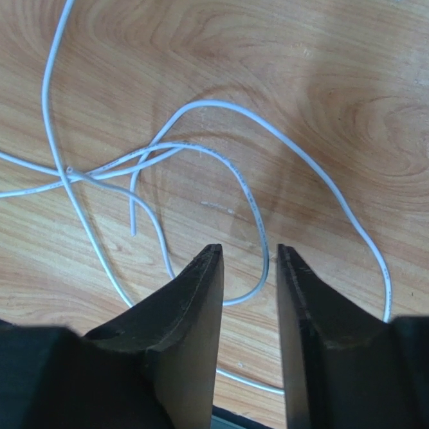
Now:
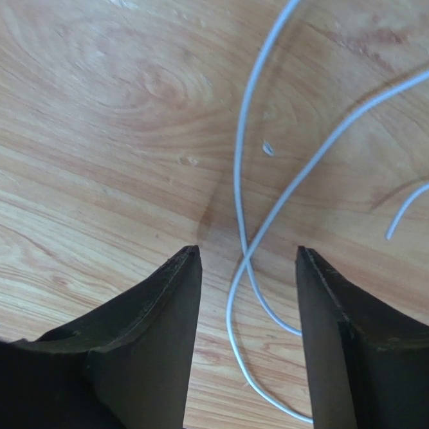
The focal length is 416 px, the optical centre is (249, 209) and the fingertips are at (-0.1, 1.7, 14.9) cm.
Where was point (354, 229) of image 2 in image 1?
out of view
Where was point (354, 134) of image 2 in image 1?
out of view
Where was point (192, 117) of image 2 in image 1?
out of view
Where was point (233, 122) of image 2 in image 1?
out of view
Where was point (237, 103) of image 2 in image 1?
out of view
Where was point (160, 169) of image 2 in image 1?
[428, 232]
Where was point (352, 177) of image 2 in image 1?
out of view
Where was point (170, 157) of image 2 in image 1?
out of view
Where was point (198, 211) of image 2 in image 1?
out of view
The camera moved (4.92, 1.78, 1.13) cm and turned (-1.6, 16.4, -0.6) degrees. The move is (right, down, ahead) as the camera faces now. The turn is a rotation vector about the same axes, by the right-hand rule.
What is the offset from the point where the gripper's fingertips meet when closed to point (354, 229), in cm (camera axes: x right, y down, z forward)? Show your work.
In image 1: out of view, so can't triangulate
Depth by eye ≈ 15.5 cm
Right of the camera = (x - centre x) · depth / focal length = (354 - 249) · 15.5 / 416 = 3.9 cm
Down from the camera = (y - centre y) · depth / focal length = (229 - 209) · 15.5 / 416 = 0.7 cm
From the fingertips = (right, down, depth) - fingertips = (3.9, 0.7, 15.5) - (-0.1, 1.7, 14.9) = (4.0, -1.0, 0.6) cm
Between the fingers? maybe
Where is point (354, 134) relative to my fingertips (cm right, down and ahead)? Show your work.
In image 1: out of view, so can't triangulate
Depth by eye ≈ 13.6 cm
Right of the camera = (x - centre x) · depth / focal length = (354 - 249) · 13.6 / 416 = 3.4 cm
Down from the camera = (y - centre y) · depth / focal length = (134 - 209) · 13.6 / 416 = -2.5 cm
From the fingertips = (right, down, depth) - fingertips = (3.4, -2.5, 13.6) - (-0.1, 1.7, 14.9) = (3.5, -4.2, -1.3) cm
Between the fingers? no
